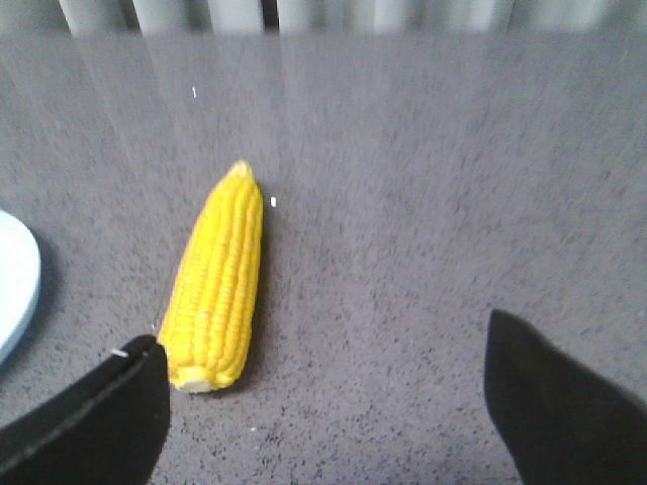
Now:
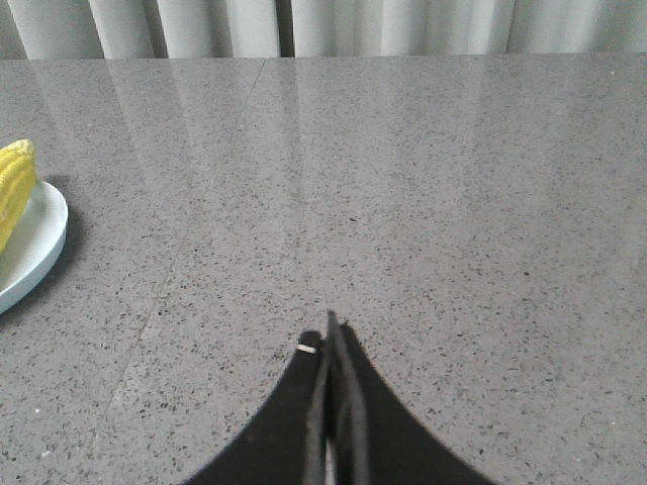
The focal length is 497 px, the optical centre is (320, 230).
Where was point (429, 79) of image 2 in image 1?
[426, 62]
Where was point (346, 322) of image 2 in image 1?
hidden
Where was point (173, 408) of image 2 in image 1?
out of view
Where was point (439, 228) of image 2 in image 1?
[437, 267]
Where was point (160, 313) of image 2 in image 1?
hidden
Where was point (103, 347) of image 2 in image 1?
hidden
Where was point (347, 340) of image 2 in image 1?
on the gripper
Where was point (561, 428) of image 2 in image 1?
out of view
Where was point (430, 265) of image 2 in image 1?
[428, 315]
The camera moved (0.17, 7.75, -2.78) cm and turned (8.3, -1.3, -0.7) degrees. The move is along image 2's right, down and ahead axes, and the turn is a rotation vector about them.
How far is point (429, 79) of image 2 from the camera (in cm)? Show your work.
Same point in image 1: (426, 62)
Lens distortion: small
Without the rotation = (426, 62) rotated by (-8.3, 1.3, 0.7) degrees = (435, 140)
Disparity in y = 140 - 79 = 61 px
Pixels from centre = 140 - 230 = -90 px
Depth = (focal length * move down - pixels from centre * move ahead) / disparity = (497 * 7.75 - (-90) * (-2.78)) / 61 = (3851.75 - 250.2) / 61 = 3601.55 / 61 = 59.0 cm
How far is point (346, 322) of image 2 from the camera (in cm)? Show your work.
Same point in image 1: hidden, so can't triangulate
Estimated depth ≈ 29.6 cm
